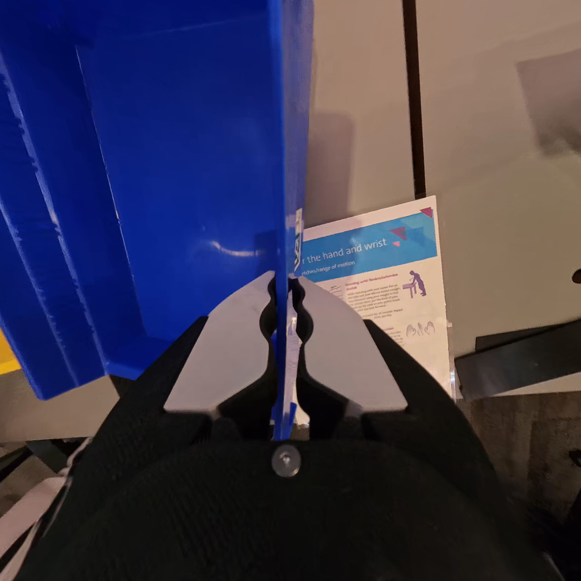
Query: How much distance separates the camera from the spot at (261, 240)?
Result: ~19.7 centimetres
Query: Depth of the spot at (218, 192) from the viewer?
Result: ~19.1 centimetres
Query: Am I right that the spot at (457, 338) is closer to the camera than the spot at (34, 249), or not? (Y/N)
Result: N
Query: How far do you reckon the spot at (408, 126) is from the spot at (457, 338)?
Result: ~26.6 centimetres
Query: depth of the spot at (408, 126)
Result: ~23.4 centimetres
